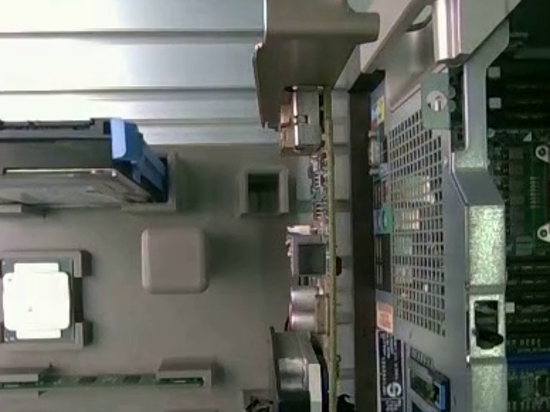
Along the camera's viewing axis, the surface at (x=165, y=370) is 35.6 cm out.
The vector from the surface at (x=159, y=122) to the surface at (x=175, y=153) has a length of 5.3 cm.
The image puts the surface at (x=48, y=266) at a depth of 36.2 cm.
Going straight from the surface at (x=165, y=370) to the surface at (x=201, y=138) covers 16.0 cm.
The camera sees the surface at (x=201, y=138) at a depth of 39.5 cm.
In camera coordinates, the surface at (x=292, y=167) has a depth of 39.5 cm.
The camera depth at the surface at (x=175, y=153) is 35.1 cm.
